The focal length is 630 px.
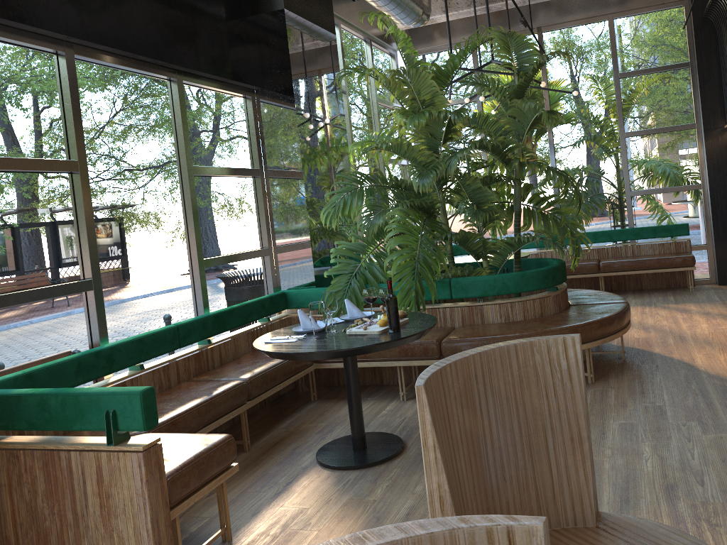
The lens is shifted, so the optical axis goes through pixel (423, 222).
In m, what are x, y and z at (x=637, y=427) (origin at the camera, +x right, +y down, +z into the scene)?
(1.27, 1.22, 3.73)

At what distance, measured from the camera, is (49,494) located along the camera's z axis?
258 cm

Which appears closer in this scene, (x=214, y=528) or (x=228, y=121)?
(x=214, y=528)

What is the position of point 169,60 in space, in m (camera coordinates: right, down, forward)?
(-1.78, -1.13, 4.41)

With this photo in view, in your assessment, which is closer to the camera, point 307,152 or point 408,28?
point 307,152

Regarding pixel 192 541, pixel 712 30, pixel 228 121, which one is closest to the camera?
pixel 192 541

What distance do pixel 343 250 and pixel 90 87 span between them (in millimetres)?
2224

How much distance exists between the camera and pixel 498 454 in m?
1.33

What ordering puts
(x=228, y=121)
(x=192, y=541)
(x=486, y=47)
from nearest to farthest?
(x=192, y=541)
(x=228, y=121)
(x=486, y=47)

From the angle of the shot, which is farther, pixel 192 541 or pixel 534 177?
pixel 534 177

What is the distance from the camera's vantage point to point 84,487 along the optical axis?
252cm

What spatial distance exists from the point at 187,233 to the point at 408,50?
2585 mm

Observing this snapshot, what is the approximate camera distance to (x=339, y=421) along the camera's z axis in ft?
14.6

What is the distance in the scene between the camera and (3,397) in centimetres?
267

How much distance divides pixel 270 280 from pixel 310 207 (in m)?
0.73

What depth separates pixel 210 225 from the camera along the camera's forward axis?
16.1 feet

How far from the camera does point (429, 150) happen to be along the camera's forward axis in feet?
18.6

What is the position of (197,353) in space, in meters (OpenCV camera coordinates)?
(-1.55, 0.90, 4.32)

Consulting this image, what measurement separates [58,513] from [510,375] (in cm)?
223

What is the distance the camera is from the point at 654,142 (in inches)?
338

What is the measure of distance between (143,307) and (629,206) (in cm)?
654

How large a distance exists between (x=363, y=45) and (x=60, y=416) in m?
6.57

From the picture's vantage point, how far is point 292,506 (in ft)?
10.5
